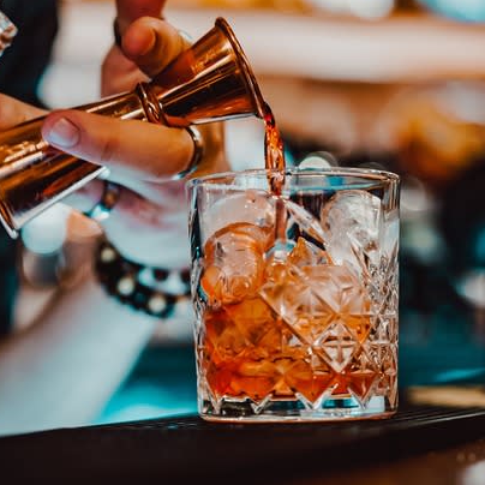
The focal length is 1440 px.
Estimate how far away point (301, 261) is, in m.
0.51
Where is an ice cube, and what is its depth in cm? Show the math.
Location: (353, 228)
Endpoints: (351, 190), (357, 274)
Size in the image = √((357 - 351)² + (274 - 190)²) = 84 px
Actual size ≈ 3.0 cm
Depth = focal length × actual size / size in the image = 1440 × 3.0 / 84 = 51.4 cm
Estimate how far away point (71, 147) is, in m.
0.51
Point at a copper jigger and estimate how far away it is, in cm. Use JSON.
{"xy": [155, 102], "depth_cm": 53.6}
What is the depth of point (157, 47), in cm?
54.8
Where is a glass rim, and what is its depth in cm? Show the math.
Location: (299, 172)
Endpoints: (186, 184), (395, 174)
Size in the image = √((395 - 186)² + (184 - 174)²) = 209 px
Actual size ≈ 7.6 cm
Depth = focal length × actual size / size in the image = 1440 × 7.6 / 209 = 52.4 cm
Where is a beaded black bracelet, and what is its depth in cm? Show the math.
Location: (141, 283)
Endpoints: (96, 263), (186, 301)
Size in the image = √((186 - 96)² + (301 - 263)²) = 98 px
Actual size ≈ 5.1 cm
Depth = focal length × actual size / size in the image = 1440 × 5.1 / 98 = 74.9 cm
